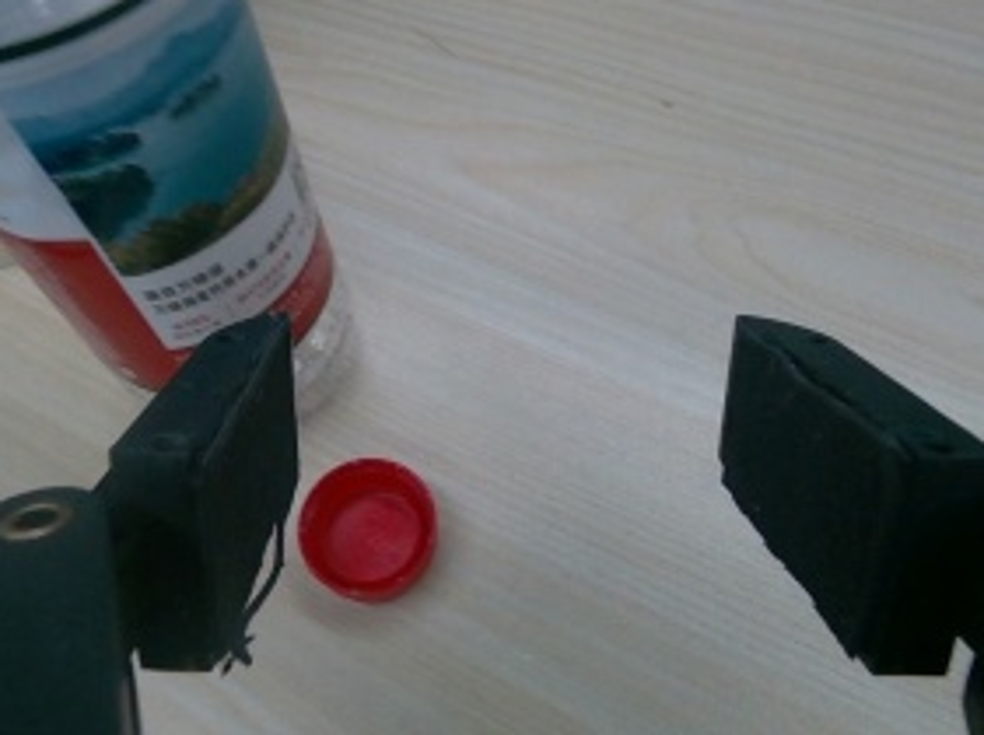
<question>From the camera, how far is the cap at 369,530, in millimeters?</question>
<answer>183</answer>
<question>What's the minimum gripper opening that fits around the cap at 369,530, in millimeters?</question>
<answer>32</answer>
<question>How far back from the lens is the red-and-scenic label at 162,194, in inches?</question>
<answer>5.0</answer>
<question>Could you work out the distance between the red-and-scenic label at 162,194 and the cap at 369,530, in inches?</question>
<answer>3.8</answer>
